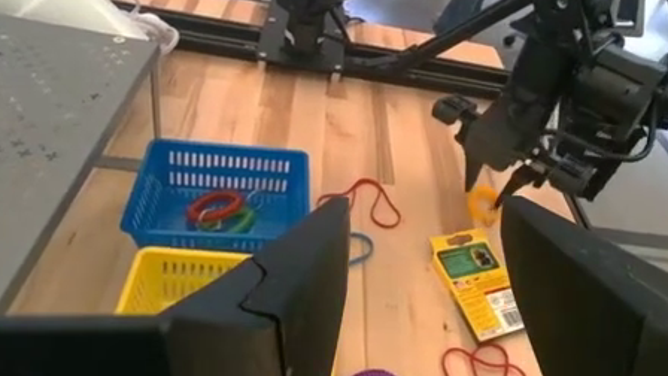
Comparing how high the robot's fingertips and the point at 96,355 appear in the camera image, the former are higher.
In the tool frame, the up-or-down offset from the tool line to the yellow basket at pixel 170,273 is 18.3 cm down.
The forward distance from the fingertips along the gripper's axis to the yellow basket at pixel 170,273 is 22.6 cm.
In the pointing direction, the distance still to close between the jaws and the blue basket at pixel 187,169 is 34.4 cm.
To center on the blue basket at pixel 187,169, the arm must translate left.
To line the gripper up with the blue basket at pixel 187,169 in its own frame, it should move 21.3 cm to the left and 14.5 cm down.
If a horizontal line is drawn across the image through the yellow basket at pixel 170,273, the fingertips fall above it.
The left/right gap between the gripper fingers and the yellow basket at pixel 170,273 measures 18.5 cm to the left.
